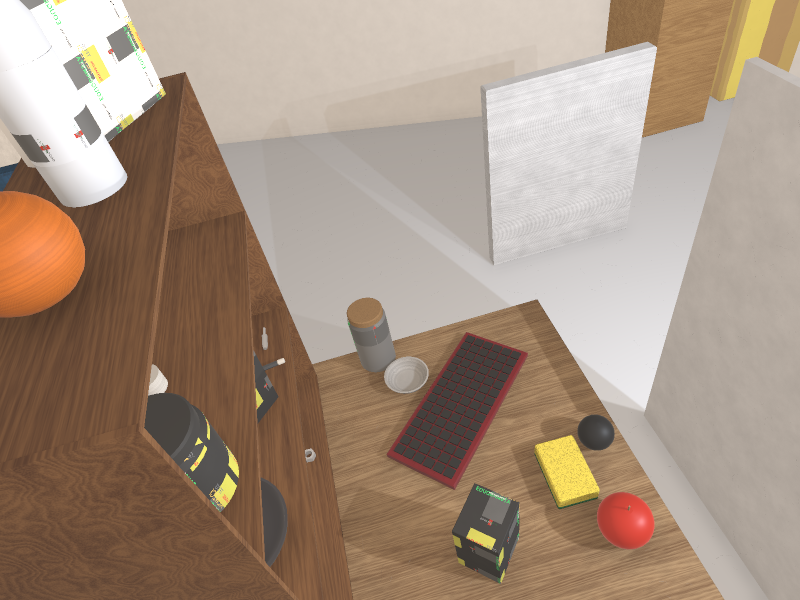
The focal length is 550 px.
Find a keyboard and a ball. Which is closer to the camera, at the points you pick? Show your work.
Keyboard: at (458, 409), depth ≈ 96.6 cm
Ball: at (596, 432), depth ≈ 85.6 cm
Compare the depths: 85.6 < 96.6
Closer to the camera: ball
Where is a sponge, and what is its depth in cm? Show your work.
Location: (566, 472)
Edges: (553, 440), (580, 503)
Size in pixels = √((580 - 553)² + (503 - 440)²) = 69 px
Real size ≈ 10.1 cm
Depth = focal length × real size / size in pixels = 550 × 10.1 / 69 = 80.5 cm
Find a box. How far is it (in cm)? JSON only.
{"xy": [487, 532], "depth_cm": 71.2}
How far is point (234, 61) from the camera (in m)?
2.932
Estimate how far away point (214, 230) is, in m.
0.775
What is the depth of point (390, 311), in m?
2.089
